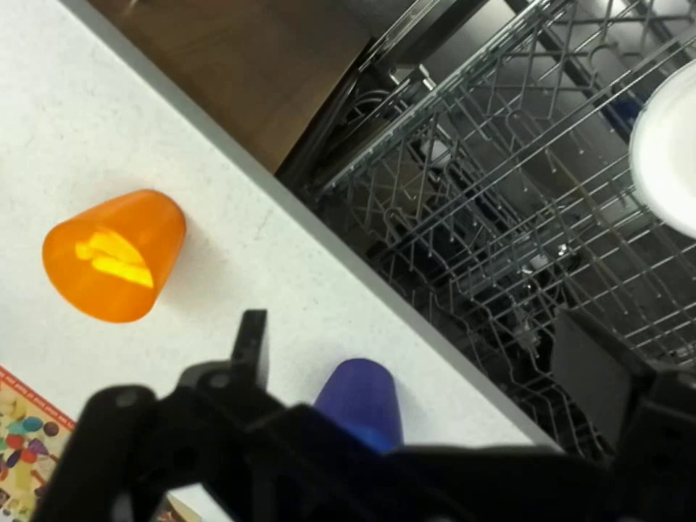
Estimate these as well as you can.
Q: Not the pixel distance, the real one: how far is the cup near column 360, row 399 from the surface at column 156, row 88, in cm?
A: approx 25.4 cm
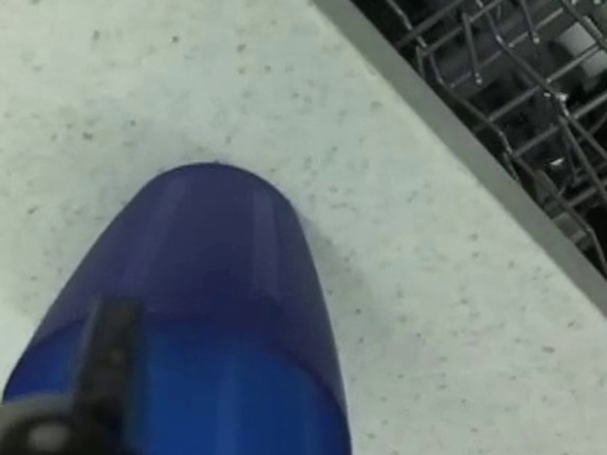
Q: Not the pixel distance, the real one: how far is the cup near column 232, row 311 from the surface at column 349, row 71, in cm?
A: approx 8.1 cm
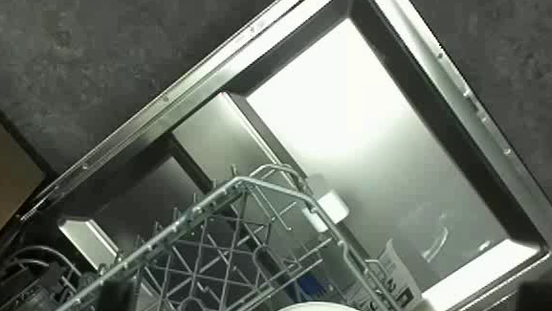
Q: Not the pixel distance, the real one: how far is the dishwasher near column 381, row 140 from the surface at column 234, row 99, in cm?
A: approx 22.9 cm
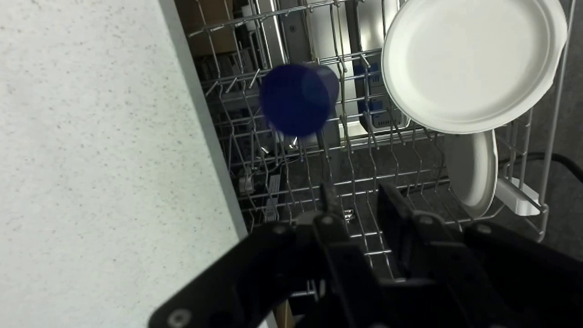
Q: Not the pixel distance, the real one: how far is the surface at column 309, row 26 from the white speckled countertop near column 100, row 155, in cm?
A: approx 34.3 cm
